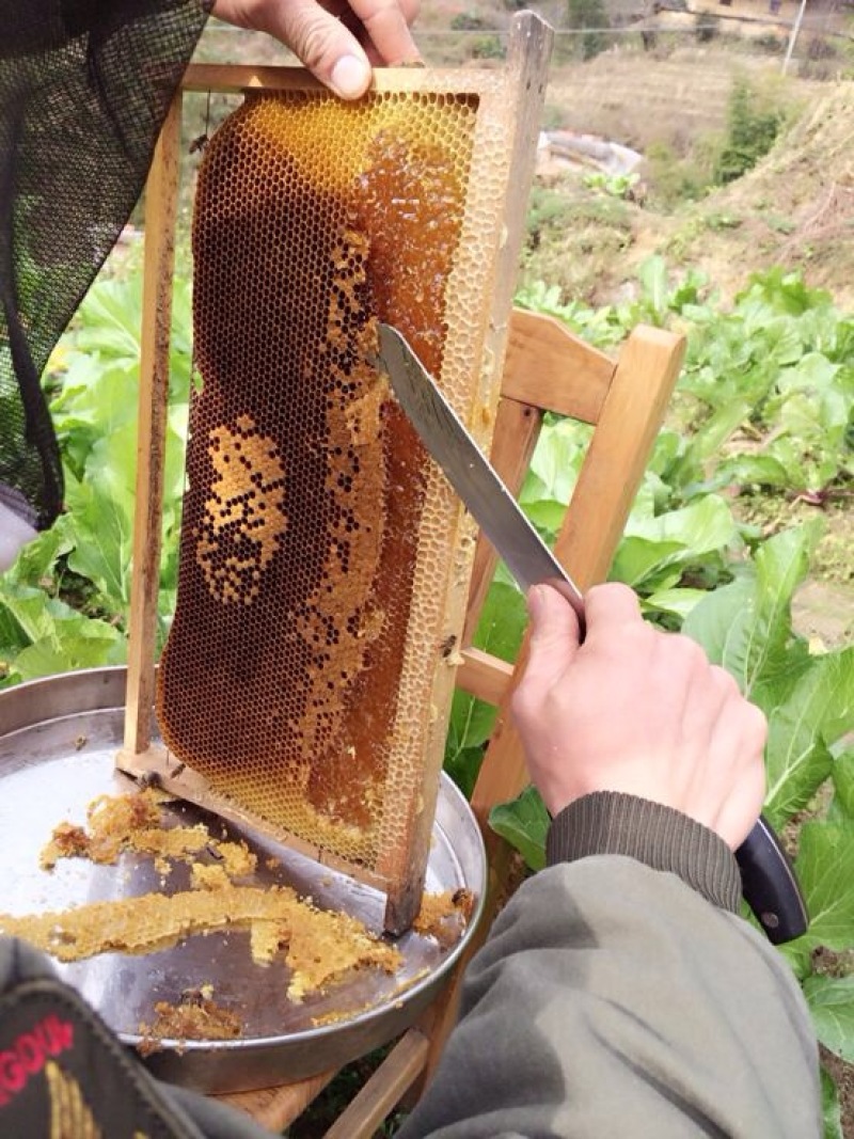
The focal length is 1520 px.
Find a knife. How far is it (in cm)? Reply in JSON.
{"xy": [536, 568], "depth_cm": 75.2}
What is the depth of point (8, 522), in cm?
72.6
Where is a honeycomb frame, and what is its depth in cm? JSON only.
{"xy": [474, 402], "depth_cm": 75.3}
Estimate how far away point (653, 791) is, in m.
0.638
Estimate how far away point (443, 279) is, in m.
0.752
